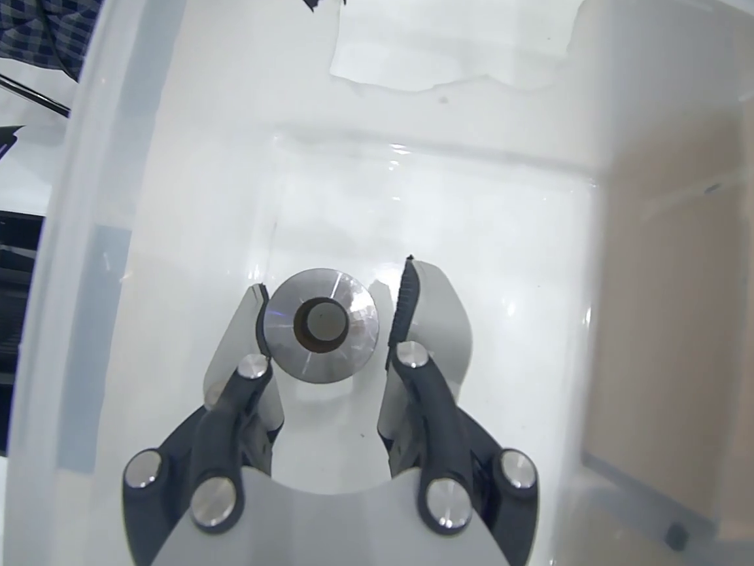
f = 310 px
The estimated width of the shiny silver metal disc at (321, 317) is 3.7 centimeters.
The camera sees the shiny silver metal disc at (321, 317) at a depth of 10.1 centimeters.
